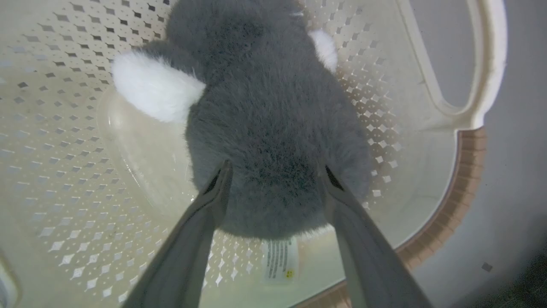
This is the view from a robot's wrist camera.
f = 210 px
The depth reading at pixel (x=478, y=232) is 11 inches.
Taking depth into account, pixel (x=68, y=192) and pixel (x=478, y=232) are 19 inches apart.
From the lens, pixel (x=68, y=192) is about 7 inches away.
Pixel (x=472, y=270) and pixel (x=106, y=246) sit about 17 inches from each other.
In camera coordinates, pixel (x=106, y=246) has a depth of 6 inches.
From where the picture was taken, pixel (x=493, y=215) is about 11 inches away.
